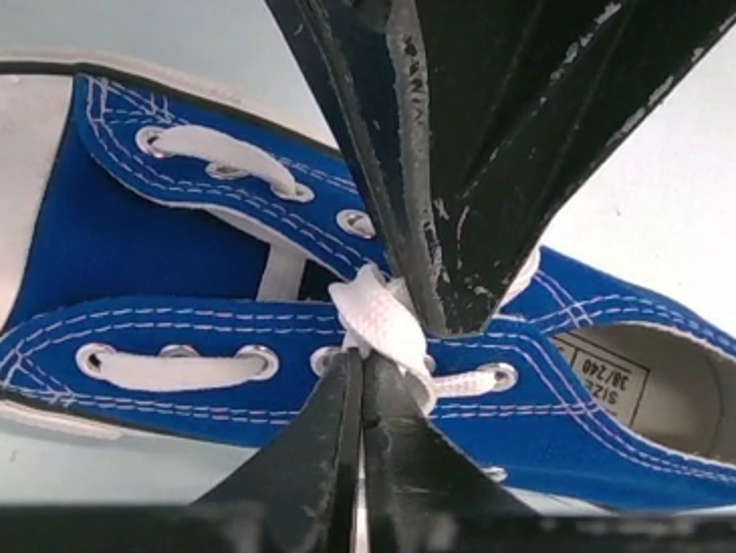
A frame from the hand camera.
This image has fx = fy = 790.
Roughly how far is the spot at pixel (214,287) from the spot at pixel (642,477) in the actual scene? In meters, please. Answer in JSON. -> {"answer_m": 0.109}
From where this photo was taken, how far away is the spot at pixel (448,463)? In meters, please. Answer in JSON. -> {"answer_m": 0.094}
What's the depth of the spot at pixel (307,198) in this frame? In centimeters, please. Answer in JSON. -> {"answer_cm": 17.3}
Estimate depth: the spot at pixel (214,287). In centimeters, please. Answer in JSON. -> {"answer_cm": 17.4}
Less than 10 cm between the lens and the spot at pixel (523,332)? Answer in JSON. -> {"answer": false}
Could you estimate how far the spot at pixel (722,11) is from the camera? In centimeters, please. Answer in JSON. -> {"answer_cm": 11.4}
